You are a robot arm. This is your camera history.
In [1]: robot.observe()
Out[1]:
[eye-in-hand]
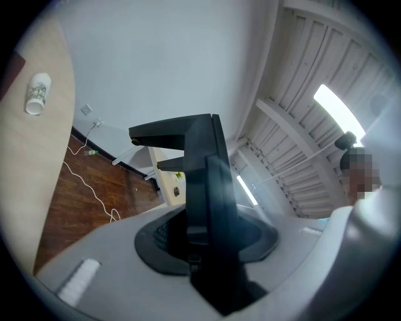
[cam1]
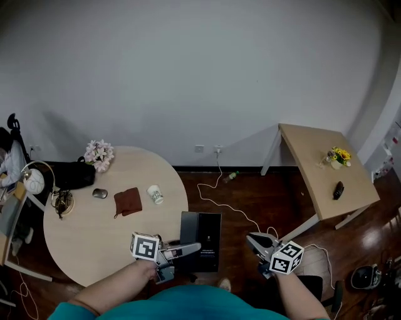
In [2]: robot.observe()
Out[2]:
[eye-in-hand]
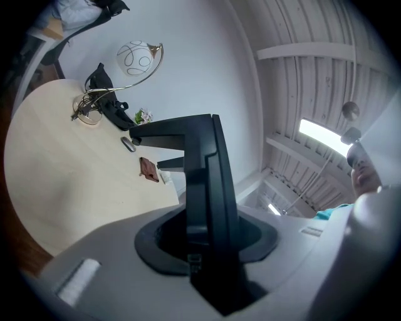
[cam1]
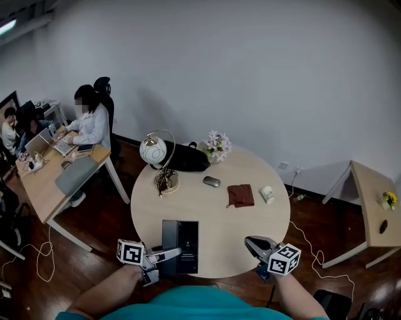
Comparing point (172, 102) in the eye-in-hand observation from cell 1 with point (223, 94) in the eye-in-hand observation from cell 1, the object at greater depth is point (223, 94) in the eye-in-hand observation from cell 1.
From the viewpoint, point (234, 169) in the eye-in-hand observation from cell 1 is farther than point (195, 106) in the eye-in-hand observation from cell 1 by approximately 255.4 centimetres.
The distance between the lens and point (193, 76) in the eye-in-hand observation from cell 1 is 81.9 centimetres.
